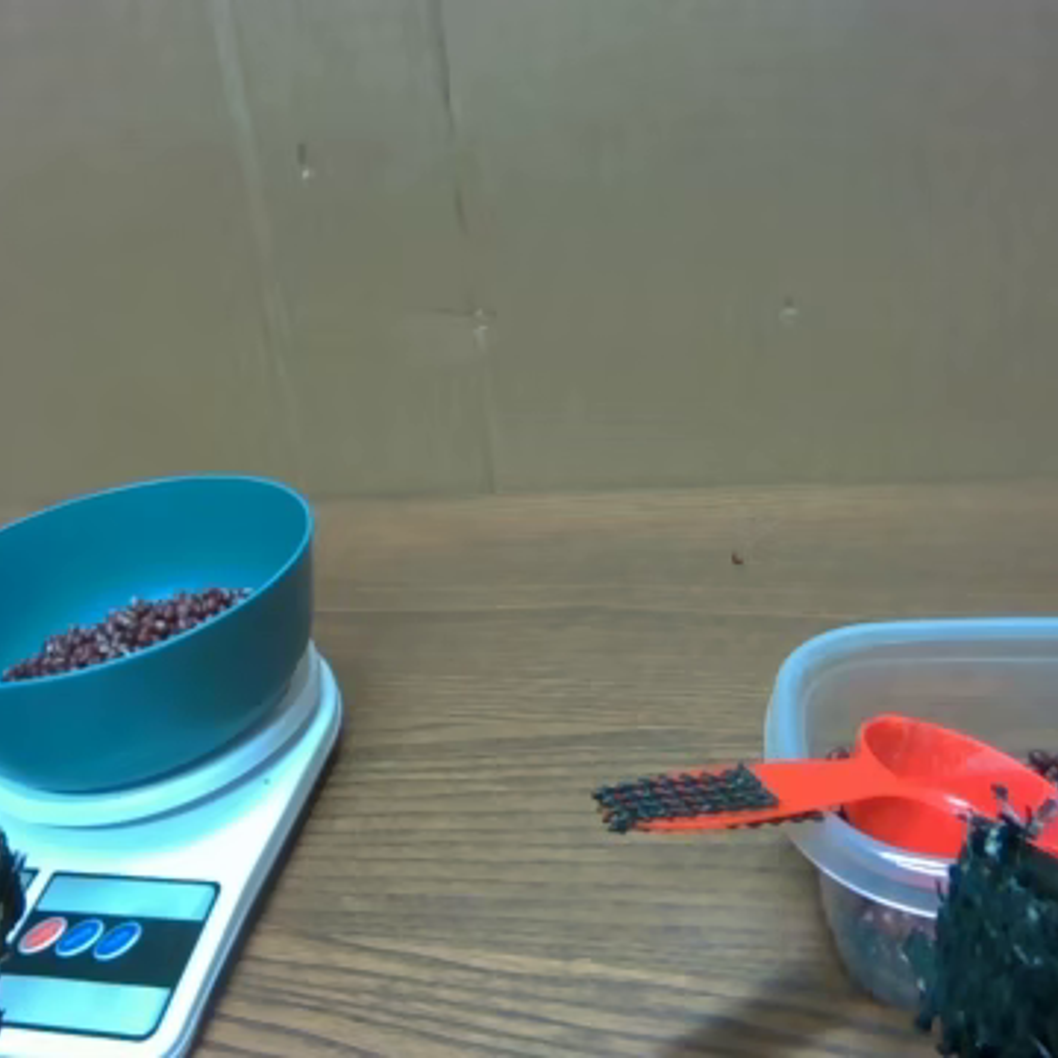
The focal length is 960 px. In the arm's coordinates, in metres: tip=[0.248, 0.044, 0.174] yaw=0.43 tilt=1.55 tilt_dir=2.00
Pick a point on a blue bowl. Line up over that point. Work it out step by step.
Blue bowl: pixel (95, 730)
Spot straight below the gripper: below the image
Gap right in the image ≈ -0.147 m
Gap up in the image ≈ 0.186 m
Image right, in the arm's axes = (cos(yaw), sin(yaw)) = (cos(0.43), sin(0.43)) = (0.909, 0.417)
Image up, in the arm's axes = (-sin(yaw), cos(yaw)) = (-0.417, 0.909)
Move = gap right · image right + gap up · image up = -0.147 · (0.909, 0.417) + 0.186 · (-0.417, 0.909) = (-0.211, 0.108) m
New position = tip + move = (0.248, 0.044) + (-0.211, 0.108) = (0.037, 0.152) m
Distance to move = √((-0.211)² + 0.108²) = 0.237 m
Lined up before moving (within 0.02 m)? 0.237 ≥ 0.02, so no
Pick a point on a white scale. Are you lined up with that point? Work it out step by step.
White scale: pixel (154, 856)
Spot straight below the gripper: below the image
Gap right in the image ≈ -0.141 m
Gap up in the image ≈ 0.184 m
Image right, in the arm's axes = (cos(yaw), sin(yaw)) = (cos(0.43), sin(0.43)) = (0.909, 0.417)
Image up, in the arm's axes = (-sin(yaw), cos(yaw)) = (-0.417, 0.909)
Move = gap right · image right + gap up · image up = -0.141 · (0.909, 0.417) + 0.184 · (-0.417, 0.909) = (-0.205, 0.108) m
New position = tip + move = (0.248, 0.044) + (-0.205, 0.108) = (0.043, 0.152) m
Distance to move = √((-0.205)² + 0.108²) = 0.232 m
Lined up (within 0.02 m)? 0.232 ≥ 0.02, so no
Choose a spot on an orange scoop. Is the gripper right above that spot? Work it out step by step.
Orange scoop: pixel (950, 768)
Spot straight below the gripper: below the image
Gap right in the image ≈ 0.129 m
Gap up in the image ≈ 0.165 m
Image right, in the arm's axes = (cos(yaw), sin(yaw)) = (cos(0.43), sin(0.43)) = (0.909, 0.417)
Image up, in the arm's axes = (-sin(yaw), cos(yaw)) = (-0.417, 0.909)
Move = gap right · image right + gap up · image up = 0.129 · (0.909, 0.417) + 0.165 · (-0.417, 0.909) = (0.048, 0.204) m
New position = tip + move = (0.248, 0.044) + (0.048, 0.204) = (0.296, 0.248) m
Distance to move = √(0.048² + 0.204²) = 0.210 m
Lined up (within 0.02 m)? 0.210 ≥ 0.02, so no
